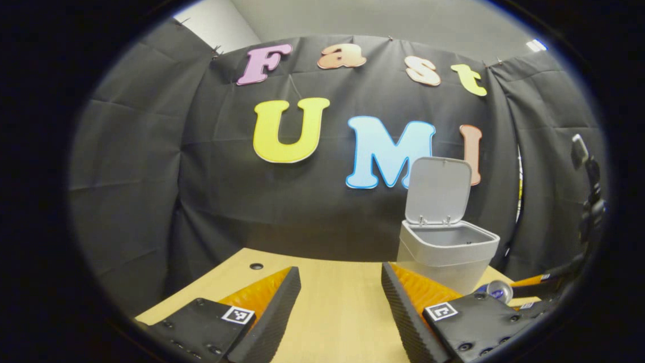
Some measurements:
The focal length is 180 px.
I'd like the distance from the camera to pixel 224,185. Use cm.
Answer:
Relative to the camera, pixel 224,185 sits at a depth of 80.6 cm.
What's the range from the camera to pixel 259,238, in cm?
Answer:
Pixel 259,238 is at a depth of 81.4 cm.
pixel 217,200 further than 40 cm from cam
Answer:
Yes.
Straight-line distance, pixel 224,185 to pixel 317,137, in cm?
Answer:
Straight-line distance, pixel 224,185 to pixel 317,137: 51.9 cm.
How much is the distance from pixel 217,200 to pixel 304,148, in cm?
Answer:
The distance from pixel 217,200 to pixel 304,148 is 53.0 cm.
Give me the range from the camera to pixel 393,55. Use cm.
Answer:
Pixel 393,55 lies at roughly 77.5 cm from the camera.
Determine the distance from pixel 393,55 to pixel 475,181. Use cm.
Answer:
From pixel 393,55 to pixel 475,181 it is 96.3 cm.
Depth of pixel 475,181 from the viewer, in cm?
Answer:
The camera is separated from pixel 475,181 by 73.1 cm.
